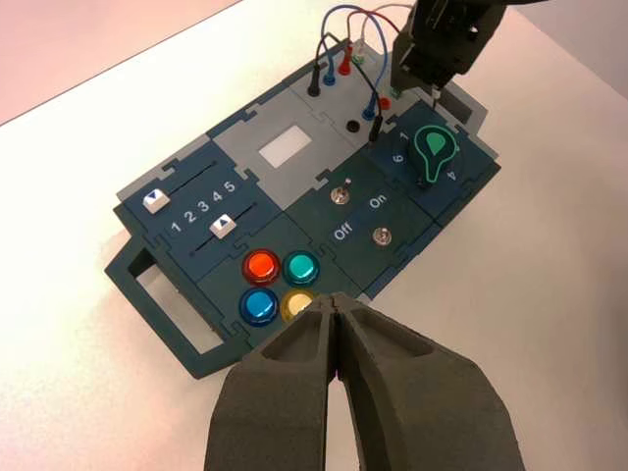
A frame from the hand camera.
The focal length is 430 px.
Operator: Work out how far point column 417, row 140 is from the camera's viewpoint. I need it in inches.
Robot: Approximately 15.9 in.
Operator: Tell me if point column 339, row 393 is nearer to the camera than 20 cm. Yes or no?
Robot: No
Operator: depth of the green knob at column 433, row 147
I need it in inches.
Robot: 15.9 in.
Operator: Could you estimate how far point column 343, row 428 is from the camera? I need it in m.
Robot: Roughly 0.396 m from the viewpoint.
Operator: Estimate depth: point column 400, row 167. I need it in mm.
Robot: That's 415 mm.
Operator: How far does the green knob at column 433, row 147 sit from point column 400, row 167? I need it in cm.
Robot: Roughly 3.5 cm in a straight line.
